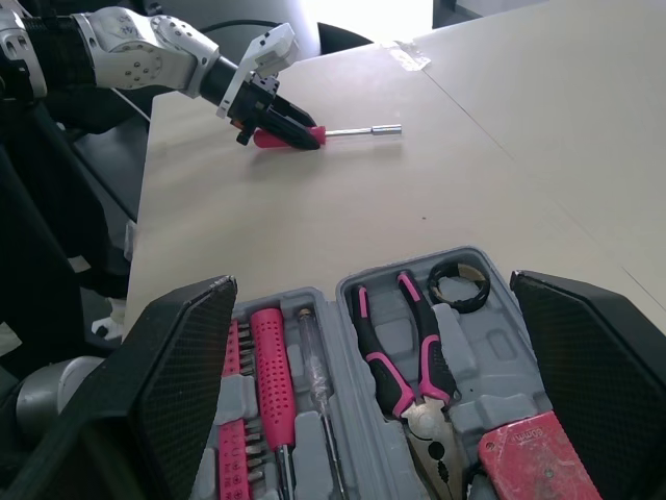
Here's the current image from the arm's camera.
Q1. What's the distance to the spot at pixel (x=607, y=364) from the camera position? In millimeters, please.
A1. 66

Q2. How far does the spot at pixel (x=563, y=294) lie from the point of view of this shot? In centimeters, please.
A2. 7.7

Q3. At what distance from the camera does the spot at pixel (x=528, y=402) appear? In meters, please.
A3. 0.235

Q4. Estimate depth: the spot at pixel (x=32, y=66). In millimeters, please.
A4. 338

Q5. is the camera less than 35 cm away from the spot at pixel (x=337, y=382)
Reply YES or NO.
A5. YES.

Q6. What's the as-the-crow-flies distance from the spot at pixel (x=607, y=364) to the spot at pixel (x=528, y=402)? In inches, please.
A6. 7.7

